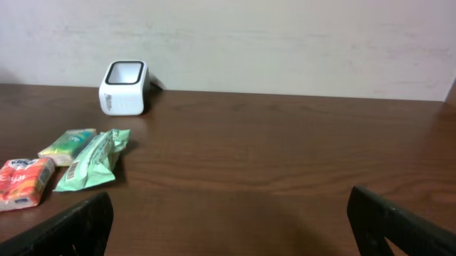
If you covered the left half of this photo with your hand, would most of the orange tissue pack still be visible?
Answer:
no
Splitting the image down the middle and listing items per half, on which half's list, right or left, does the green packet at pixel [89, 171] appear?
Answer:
left
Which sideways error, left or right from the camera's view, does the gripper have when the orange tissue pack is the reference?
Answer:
right
